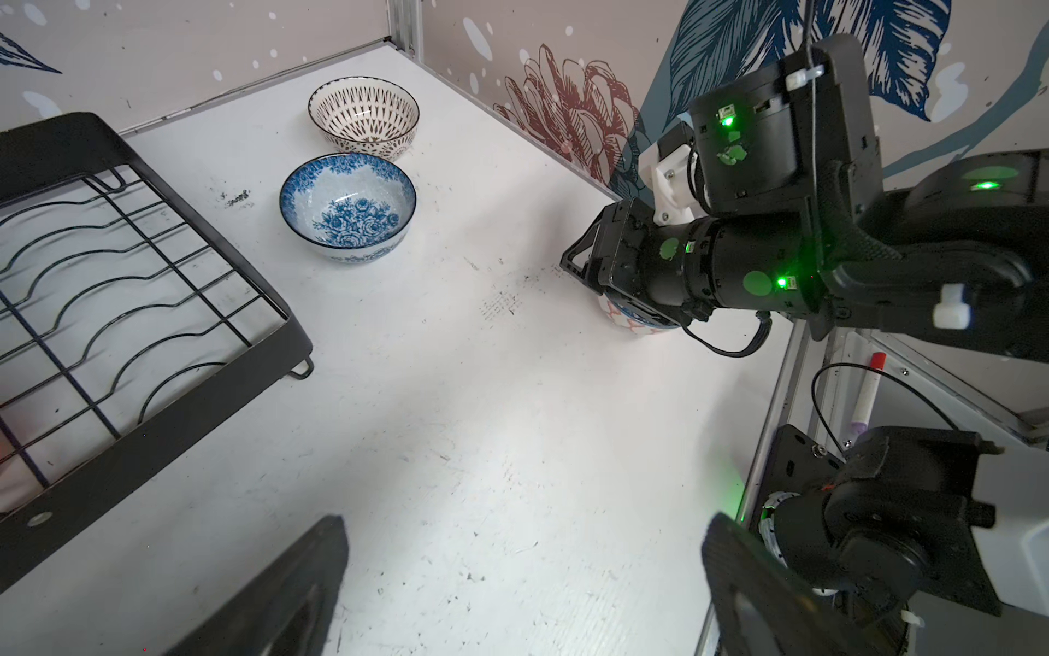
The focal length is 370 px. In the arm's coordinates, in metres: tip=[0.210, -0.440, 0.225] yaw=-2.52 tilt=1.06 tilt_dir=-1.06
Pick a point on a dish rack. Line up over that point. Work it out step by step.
Dish rack: pixel (187, 420)
Where the gripper would land: (463, 566)
Error right in the image ~ -0.183 m
Error up in the image ~ 0.074 m
Image right, in the arm's axes = (cos(yaw), sin(yaw)) = (cos(-2.52), sin(-2.52)) = (-0.813, -0.582)
Image up, in the arm's axes = (-sin(yaw), cos(yaw)) = (0.582, -0.813)
Move = error right * image right + error up * image up = -0.183 * (-0.813, -0.582) + 0.074 * (0.582, -0.813) = (0.192, 0.046) m
Target = tip + move = (0.210, -0.440) + (0.192, 0.046) = (0.402, -0.394) m
Distance to move = sqrt(0.192**2 + 0.046**2) = 0.197 m
Already lined up (within 0.02 m)? 0.197 >= 0.02, so no
